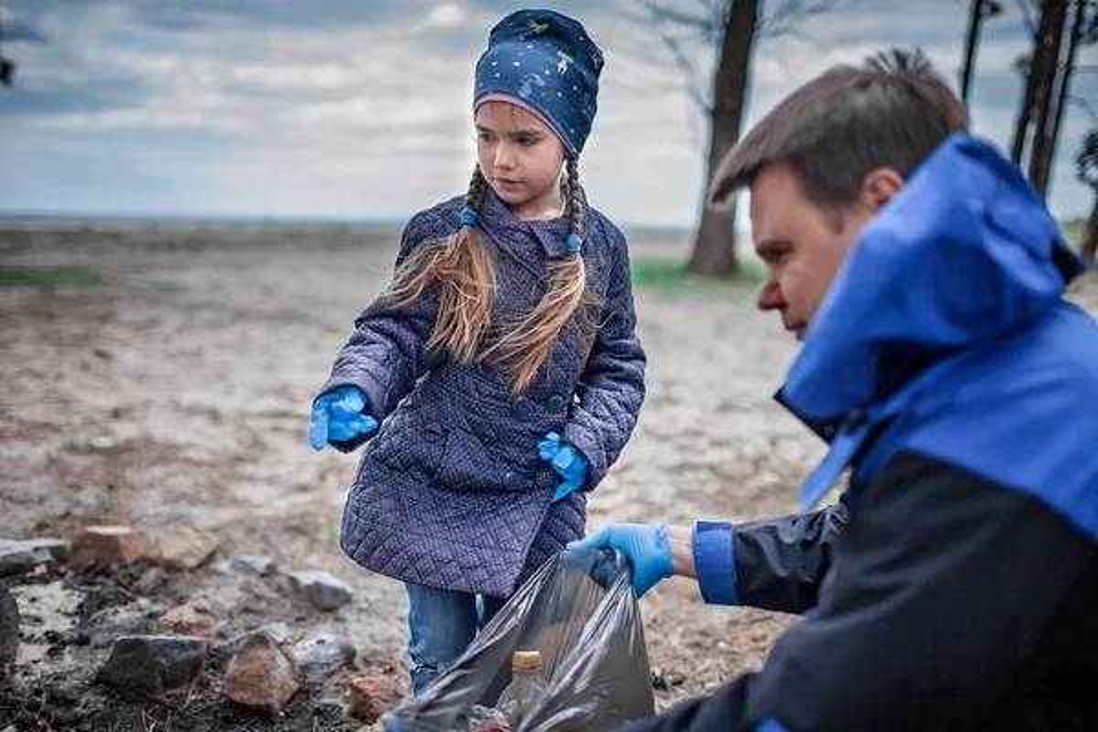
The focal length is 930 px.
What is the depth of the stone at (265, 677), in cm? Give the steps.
Endpoints: (277, 641), (230, 700)
Actual size ≈ 19.6 cm
Size in pixels = √((277 − 230)² + (700 − 641)²) = 75 px
Depth = focal length × actual size / size in pixels = 930 × 19.6 / 75 = 243.0 cm
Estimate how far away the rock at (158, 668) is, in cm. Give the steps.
Endpoints: (102, 664), (203, 664)
Actual size ≈ 26.6 cm
Size in pixels = 203 − 102 = 101 px
Depth = focal length × actual size / size in pixels = 930 × 26.6 / 101 = 244.9 cm
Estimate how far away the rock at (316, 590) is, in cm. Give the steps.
Endpoints: (290, 572), (346, 604)
Actual size ≈ 22.1 cm
Size in pixels = √((346 − 290)² + (604 − 572)²) = 64 px
Depth = focal length × actual size / size in pixels = 930 × 22.1 / 64 = 321.1 cm
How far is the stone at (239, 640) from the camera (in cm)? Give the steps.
Endpoints: (216, 647), (291, 632)
Actual size ≈ 22.5 cm
Size in pixels = √((291 − 216)² + (647 − 632)²) = 76 px
Depth = focal length × actual size / size in pixels = 930 × 22.5 / 76 = 275.3 cm
